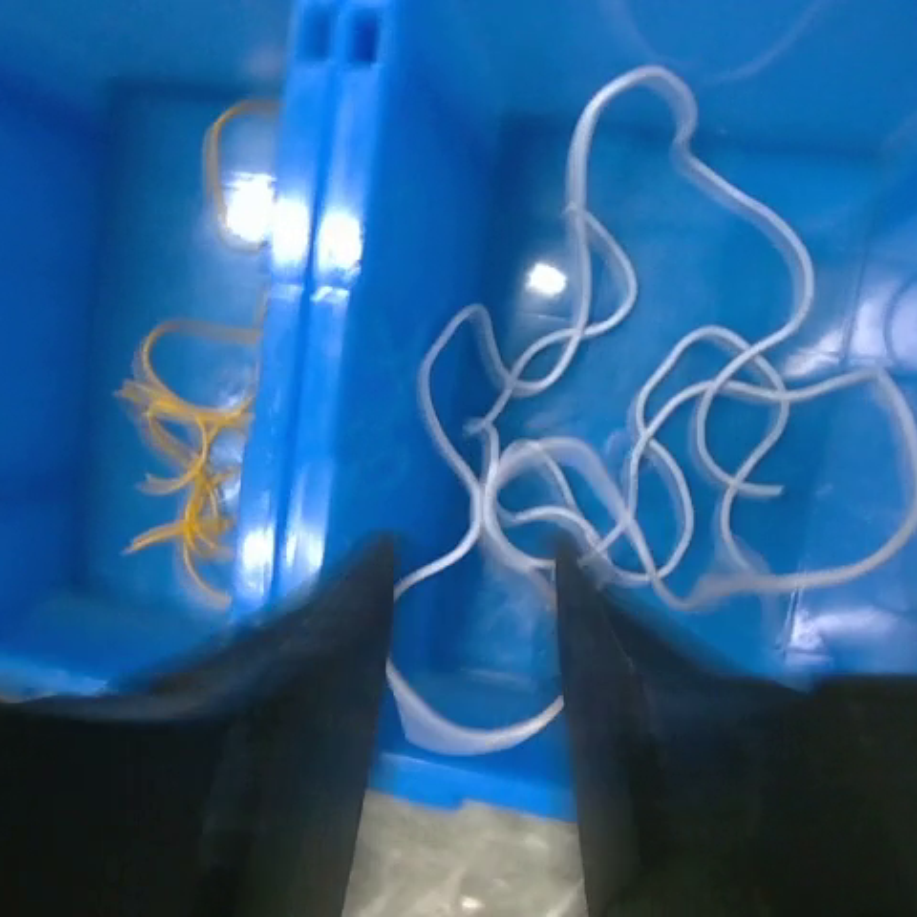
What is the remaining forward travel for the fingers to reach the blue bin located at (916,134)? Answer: ~11.9 centimeters.
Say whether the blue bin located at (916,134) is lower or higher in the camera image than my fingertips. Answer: Higher.
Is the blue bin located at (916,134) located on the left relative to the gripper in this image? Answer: No.
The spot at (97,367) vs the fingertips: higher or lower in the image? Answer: Higher.
